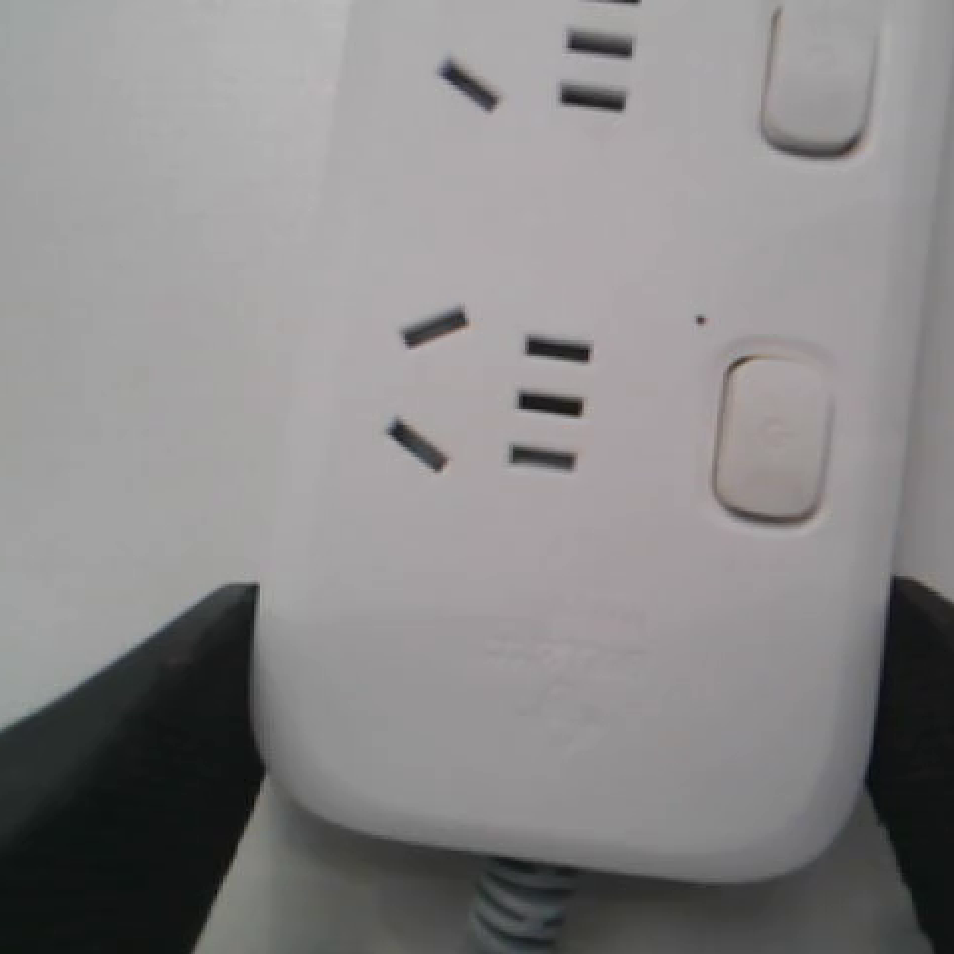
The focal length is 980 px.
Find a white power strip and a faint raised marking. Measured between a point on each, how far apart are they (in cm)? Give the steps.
White power strip: pixel (603, 239), depth ≈ 11.3 cm
Faint raised marking: pixel (567, 666), depth ≈ 10.9 cm
Gap in the image plane ≈ 4.9 cm
Depth gap = 11.3 − 10.9 = 0.4 cm
Straight-line distance = √(gap in the image plane² + depth gap²) = √(4.9² + 0.4²) = 4.9 cm
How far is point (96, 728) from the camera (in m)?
0.086
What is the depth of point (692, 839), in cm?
10.7
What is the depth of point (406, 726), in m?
0.108
